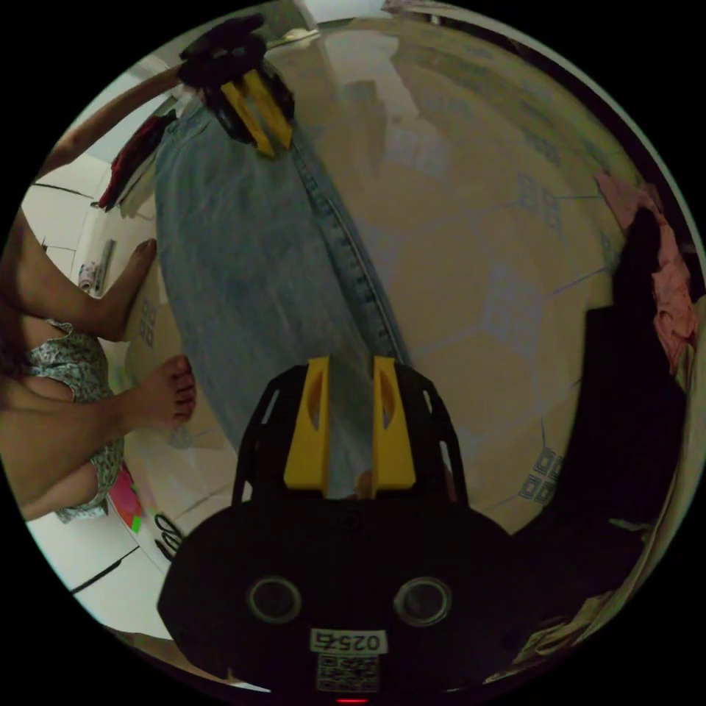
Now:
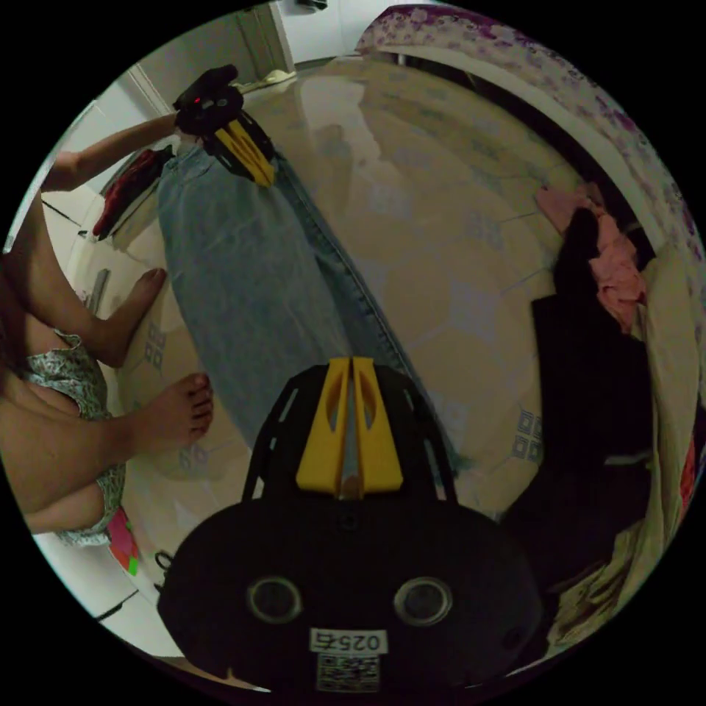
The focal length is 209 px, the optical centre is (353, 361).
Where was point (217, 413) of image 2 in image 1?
[199, 400]
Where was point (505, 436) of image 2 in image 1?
[517, 474]
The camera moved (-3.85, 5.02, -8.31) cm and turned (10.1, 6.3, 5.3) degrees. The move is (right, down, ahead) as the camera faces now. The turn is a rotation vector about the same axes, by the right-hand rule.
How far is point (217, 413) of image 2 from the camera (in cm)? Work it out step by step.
Match in image 1: (199, 400)
Lens distortion: too large to triangulate
Estimated depth ≈ 35.6 cm
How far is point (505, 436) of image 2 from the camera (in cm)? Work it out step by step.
Match in image 1: (517, 474)
Lens distortion: too large to triangulate
Estimated depth ≈ 30.4 cm
